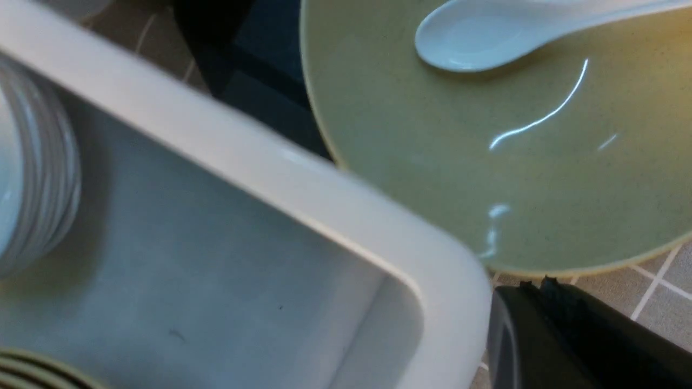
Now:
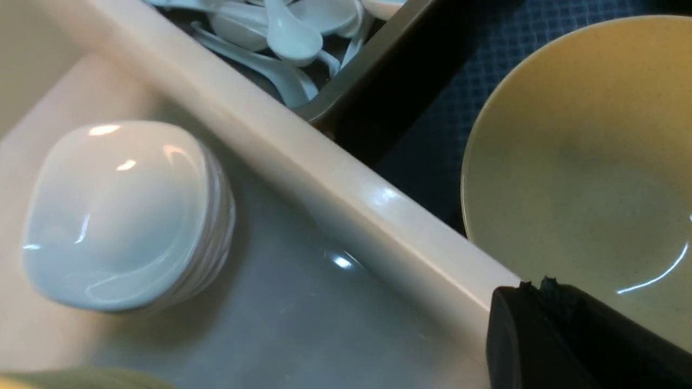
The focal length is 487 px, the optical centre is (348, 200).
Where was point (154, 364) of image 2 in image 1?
[50, 313]
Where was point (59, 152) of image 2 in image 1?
out of view
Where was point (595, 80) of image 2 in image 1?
out of view
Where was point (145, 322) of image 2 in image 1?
[27, 273]
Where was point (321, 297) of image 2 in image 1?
[203, 209]
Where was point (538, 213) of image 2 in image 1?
[415, 65]
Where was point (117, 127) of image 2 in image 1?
out of view
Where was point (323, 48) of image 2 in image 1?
out of view
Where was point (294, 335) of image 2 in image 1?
[184, 255]
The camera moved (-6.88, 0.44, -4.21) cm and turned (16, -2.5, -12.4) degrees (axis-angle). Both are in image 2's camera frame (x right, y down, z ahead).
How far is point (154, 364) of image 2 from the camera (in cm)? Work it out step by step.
Same point in image 1: (50, 313)
Lens distortion: small
Corrected for the turn = (50, 313) rotated by (-16, 2.5, 12.4) degrees = (20, 391)
Parallax in x = 20 - 154 = -134 px
Pixels from centre = 20 - 348 = -328 px
Depth = (focal length × move right - pixels from centre × move ahead) / parallax = (487 × (-6.88) - (-328) × (-4.21)) / (-134) = (-3350.56 - 1380.88) / (-134) = -4731.44 / (-134) = 35.3 cm
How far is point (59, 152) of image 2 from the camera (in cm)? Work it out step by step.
Same point in image 1: out of view, so can't triangulate
Estimated depth ≈ 32.7 cm
